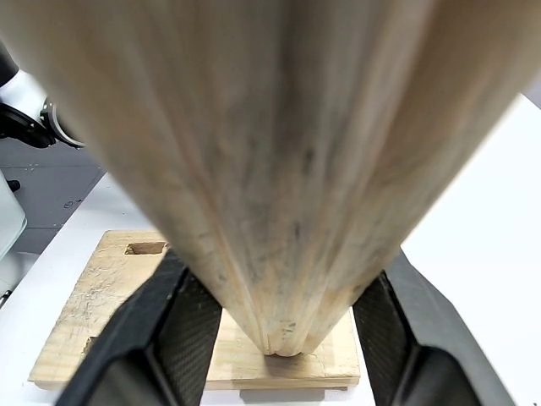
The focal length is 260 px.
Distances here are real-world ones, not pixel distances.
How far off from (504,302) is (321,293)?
22.4 centimetres

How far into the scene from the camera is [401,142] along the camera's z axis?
3.6 cm

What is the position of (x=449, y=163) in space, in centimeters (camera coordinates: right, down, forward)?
(2.6, -0.8, 4.0)

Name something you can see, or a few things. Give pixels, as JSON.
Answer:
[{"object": "leg", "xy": [279, 170]}]

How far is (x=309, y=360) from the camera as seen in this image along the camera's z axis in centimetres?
15.3

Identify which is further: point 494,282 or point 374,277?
point 494,282

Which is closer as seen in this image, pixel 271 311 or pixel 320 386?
pixel 271 311

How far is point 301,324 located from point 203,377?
0.032 meters

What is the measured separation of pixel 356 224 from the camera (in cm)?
4.9

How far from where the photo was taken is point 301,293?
0.066 metres

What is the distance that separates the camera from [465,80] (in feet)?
0.100

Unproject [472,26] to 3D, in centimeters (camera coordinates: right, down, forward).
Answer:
(2.0, -2.0, 2.7)

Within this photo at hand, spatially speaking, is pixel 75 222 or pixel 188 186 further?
pixel 75 222

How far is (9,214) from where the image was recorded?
0.247 metres

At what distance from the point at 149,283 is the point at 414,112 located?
65 mm

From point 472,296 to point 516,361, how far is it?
5.1 centimetres

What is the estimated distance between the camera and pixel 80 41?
28 mm

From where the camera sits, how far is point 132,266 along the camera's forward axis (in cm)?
21.3
